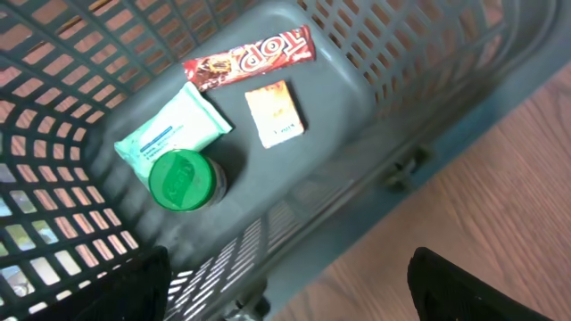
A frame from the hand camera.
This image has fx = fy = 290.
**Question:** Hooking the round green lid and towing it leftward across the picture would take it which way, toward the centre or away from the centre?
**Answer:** Away from the centre

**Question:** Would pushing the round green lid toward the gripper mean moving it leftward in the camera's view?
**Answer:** No

